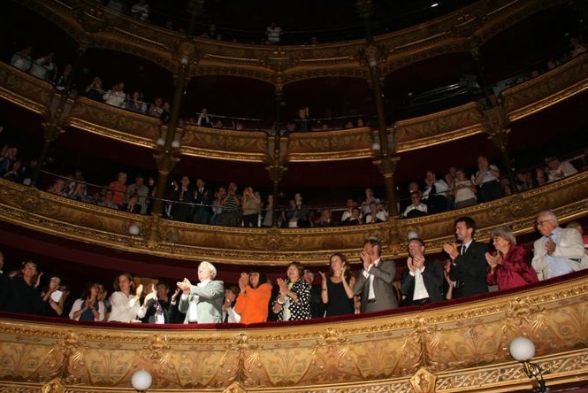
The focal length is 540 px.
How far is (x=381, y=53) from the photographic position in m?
17.0

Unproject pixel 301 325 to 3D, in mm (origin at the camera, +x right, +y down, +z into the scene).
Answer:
(86, 1577, 6638)

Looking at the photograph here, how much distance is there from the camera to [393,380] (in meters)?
6.06

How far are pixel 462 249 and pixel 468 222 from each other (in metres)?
0.32

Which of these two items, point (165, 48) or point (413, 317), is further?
point (165, 48)

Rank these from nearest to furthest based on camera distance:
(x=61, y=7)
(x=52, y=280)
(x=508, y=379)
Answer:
(x=508, y=379)
(x=52, y=280)
(x=61, y=7)

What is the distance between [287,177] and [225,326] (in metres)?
11.0

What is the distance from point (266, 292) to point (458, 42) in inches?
479

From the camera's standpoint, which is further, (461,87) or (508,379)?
(461,87)

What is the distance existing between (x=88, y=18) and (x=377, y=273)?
43.6ft

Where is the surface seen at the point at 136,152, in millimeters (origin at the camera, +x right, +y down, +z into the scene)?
(-4784, -1330, 16355)

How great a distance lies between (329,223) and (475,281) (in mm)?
8653

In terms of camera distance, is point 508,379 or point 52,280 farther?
point 52,280

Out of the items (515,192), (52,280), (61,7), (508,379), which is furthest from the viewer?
(61,7)

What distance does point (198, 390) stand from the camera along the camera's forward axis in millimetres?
6582

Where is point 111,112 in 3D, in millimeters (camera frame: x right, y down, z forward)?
(-5325, -2443, 15715)

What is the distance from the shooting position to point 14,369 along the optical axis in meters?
6.54

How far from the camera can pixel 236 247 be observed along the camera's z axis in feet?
47.0

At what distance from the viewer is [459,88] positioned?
18.0 m

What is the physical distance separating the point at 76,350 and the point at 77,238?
6.53 meters

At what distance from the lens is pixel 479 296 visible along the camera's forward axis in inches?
230

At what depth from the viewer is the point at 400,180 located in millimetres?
17494

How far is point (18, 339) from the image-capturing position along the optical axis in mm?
6671
